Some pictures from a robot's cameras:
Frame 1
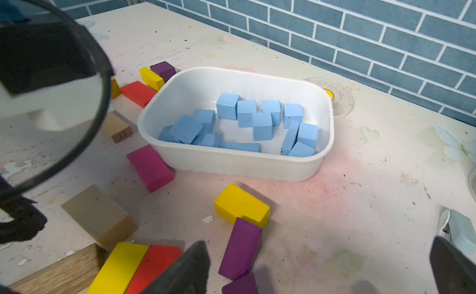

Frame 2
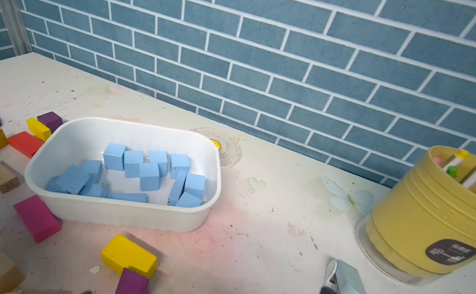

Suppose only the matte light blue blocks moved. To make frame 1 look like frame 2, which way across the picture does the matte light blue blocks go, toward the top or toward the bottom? Toward the bottom
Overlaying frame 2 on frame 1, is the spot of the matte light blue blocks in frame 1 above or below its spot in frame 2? Above
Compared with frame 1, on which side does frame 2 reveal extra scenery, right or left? Right
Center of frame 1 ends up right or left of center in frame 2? Left
